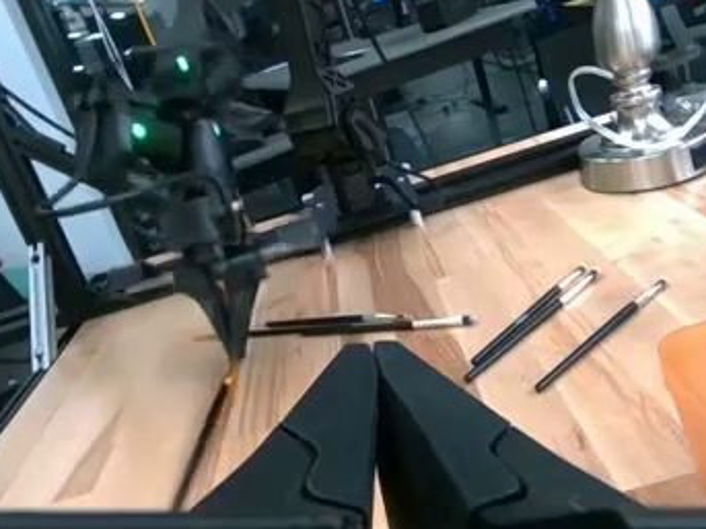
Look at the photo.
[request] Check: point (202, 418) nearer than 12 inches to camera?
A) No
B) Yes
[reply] A)
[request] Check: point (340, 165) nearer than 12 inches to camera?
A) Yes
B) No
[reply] B)
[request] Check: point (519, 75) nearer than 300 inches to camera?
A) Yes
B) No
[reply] A)
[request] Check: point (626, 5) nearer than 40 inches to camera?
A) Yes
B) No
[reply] A)
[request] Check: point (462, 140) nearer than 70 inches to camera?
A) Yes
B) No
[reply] B)
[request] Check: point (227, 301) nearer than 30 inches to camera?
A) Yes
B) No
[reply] A)
